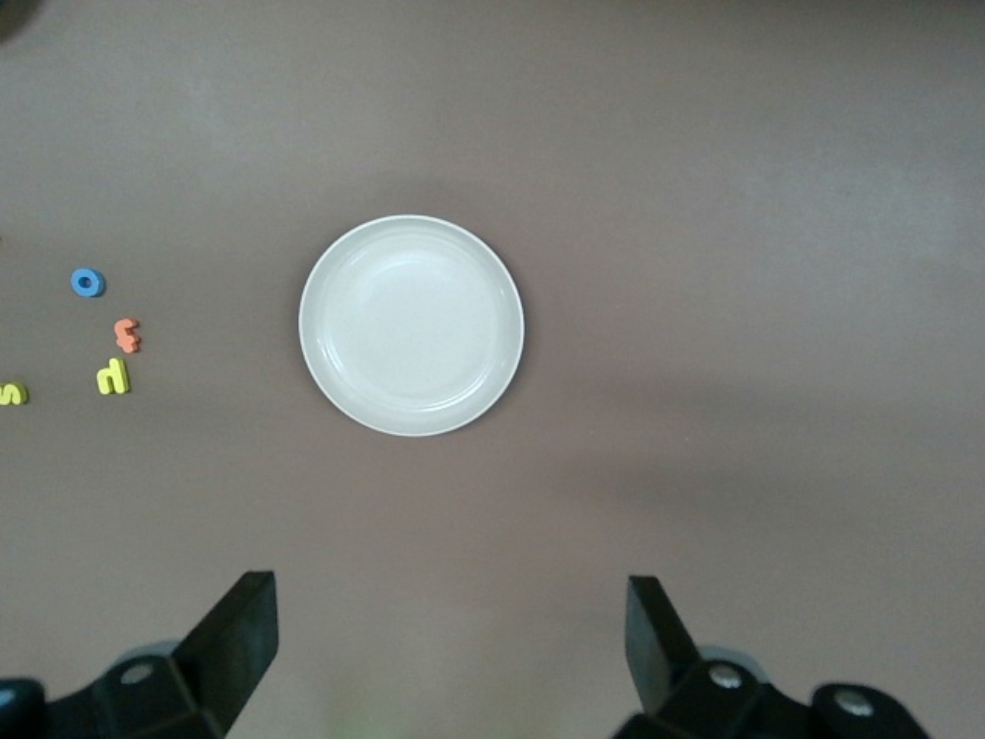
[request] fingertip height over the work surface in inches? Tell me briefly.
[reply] The fingertips are 15.8 inches off the work surface.
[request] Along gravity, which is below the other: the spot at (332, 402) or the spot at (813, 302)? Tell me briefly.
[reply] Of the spot at (332, 402) and the spot at (813, 302), the spot at (813, 302) is lower.
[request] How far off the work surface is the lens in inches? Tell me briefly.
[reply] The lens's height over the work surface is 21.6 inches.
